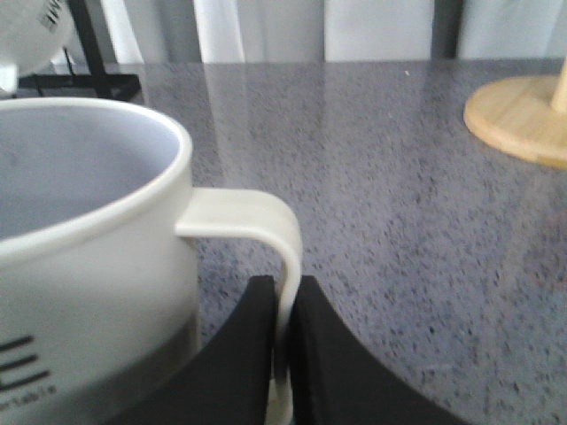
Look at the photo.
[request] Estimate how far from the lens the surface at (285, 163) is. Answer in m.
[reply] 0.292
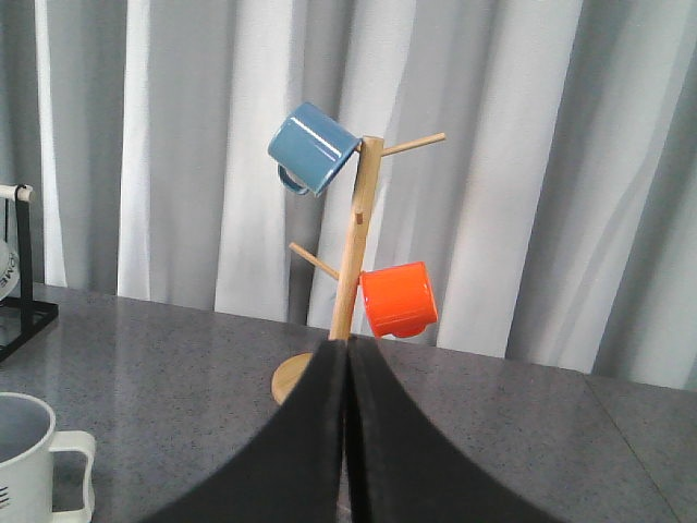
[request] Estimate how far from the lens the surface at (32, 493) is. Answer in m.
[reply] 0.345
